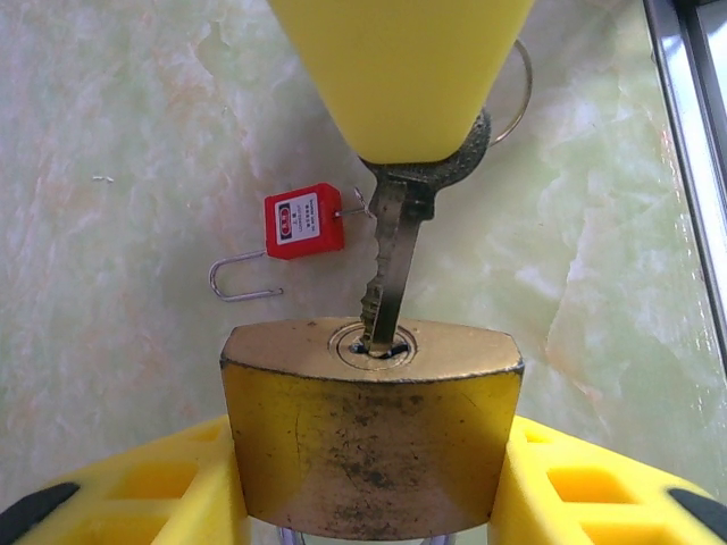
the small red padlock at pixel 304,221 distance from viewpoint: 26.9 cm
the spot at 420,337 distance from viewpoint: 7.7 cm
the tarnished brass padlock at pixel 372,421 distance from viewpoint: 6.6 cm
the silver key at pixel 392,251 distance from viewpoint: 6.8 cm
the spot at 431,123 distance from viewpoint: 5.6 cm
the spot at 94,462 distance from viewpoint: 34.0 cm
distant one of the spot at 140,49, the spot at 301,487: the spot at 140,49
